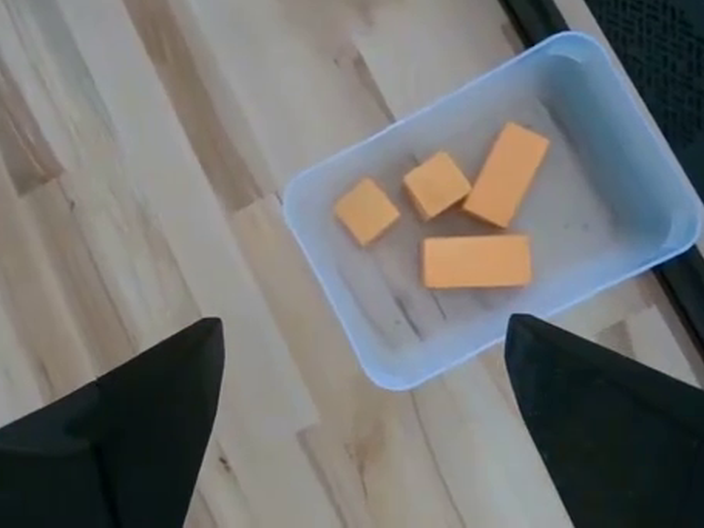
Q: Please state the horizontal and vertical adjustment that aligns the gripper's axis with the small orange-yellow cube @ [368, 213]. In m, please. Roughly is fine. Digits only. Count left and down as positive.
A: (-0.02, 0.03)
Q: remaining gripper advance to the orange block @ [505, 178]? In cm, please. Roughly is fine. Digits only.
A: 21
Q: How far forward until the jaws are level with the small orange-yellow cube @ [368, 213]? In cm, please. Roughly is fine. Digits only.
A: 20
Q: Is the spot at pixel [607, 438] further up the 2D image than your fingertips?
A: no
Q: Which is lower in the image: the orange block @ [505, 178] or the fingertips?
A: the fingertips
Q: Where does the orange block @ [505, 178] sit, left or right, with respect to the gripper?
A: right
